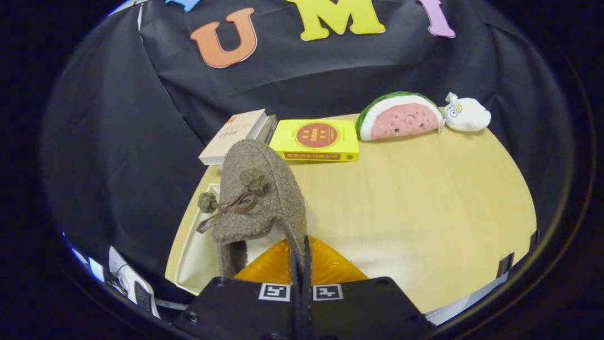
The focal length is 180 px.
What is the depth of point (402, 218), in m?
0.341
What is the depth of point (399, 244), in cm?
29.4
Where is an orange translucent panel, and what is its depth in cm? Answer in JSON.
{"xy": [333, 268], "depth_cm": 8.7}
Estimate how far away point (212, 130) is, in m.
0.899
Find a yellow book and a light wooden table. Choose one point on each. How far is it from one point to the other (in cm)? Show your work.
Yellow book: at (316, 141), depth ≈ 52.0 cm
Light wooden table: at (425, 204), depth ≈ 34.6 cm
Offset across the image ≈ 31.4 cm
Depth offset = 52.0 − 34.6 = 17.4 cm
Distance = √(offset across the image² + depth offset²) = √(31.4² + 17.4²) = 35.9 cm
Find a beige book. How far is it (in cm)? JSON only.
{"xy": [232, 135], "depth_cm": 56.1}
